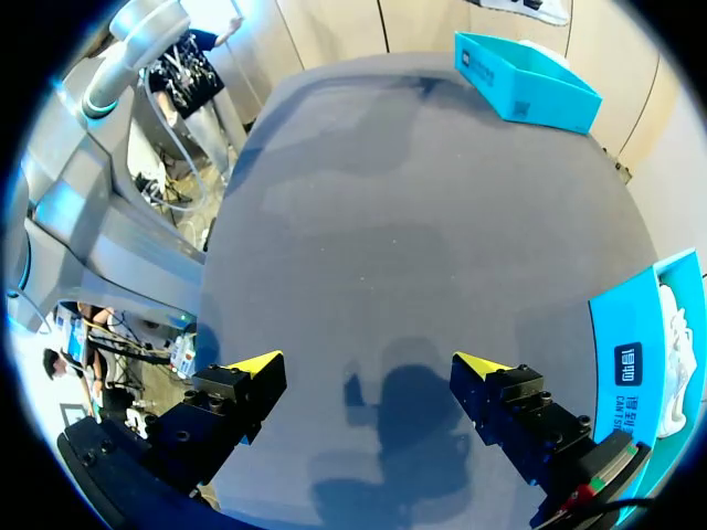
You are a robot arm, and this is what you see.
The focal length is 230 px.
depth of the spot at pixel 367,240 Approximately 12.7 inches
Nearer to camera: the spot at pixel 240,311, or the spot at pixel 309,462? The spot at pixel 309,462
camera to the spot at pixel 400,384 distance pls Approximately 9.8 inches
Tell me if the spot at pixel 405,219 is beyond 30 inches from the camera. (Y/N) N
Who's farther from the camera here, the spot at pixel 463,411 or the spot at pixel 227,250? The spot at pixel 227,250
